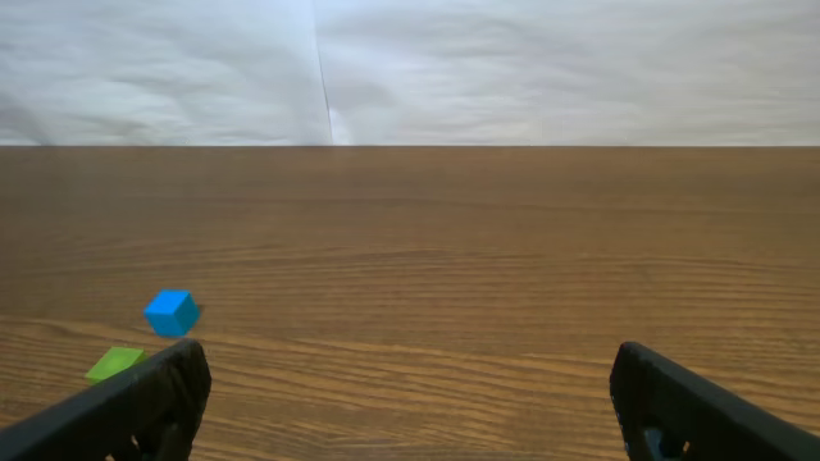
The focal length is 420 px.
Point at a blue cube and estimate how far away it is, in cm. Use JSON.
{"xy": [172, 313], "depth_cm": 33.1}
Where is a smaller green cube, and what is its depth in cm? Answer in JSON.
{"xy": [121, 357], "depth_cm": 28.9}
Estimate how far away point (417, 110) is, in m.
0.607
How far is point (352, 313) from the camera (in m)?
0.355
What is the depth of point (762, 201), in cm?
45.5
